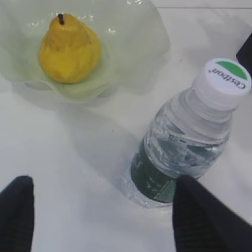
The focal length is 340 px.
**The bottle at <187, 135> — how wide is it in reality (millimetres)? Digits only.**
55

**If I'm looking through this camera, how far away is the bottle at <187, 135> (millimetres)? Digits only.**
242

